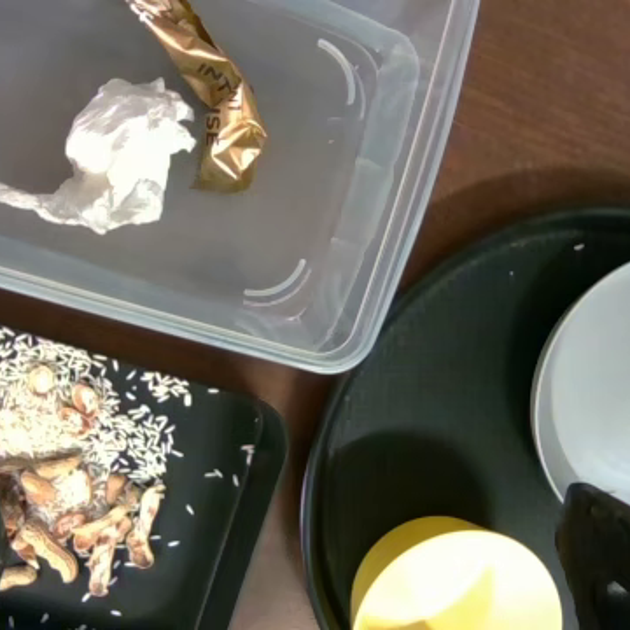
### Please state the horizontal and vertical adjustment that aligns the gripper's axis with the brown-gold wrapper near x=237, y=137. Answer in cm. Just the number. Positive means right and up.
[-2.5, 2.7]

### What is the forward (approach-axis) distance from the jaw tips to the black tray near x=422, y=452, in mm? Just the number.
205

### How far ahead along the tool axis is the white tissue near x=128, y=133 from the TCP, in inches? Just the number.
7.9

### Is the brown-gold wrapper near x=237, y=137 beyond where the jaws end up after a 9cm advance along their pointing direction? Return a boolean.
true

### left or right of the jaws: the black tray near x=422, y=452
right

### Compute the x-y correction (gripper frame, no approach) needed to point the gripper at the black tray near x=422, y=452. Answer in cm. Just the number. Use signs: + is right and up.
[8.3, -15.6]

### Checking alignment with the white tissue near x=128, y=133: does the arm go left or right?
left

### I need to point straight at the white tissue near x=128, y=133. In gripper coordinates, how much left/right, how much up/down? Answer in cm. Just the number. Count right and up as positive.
[-7.2, 3.3]

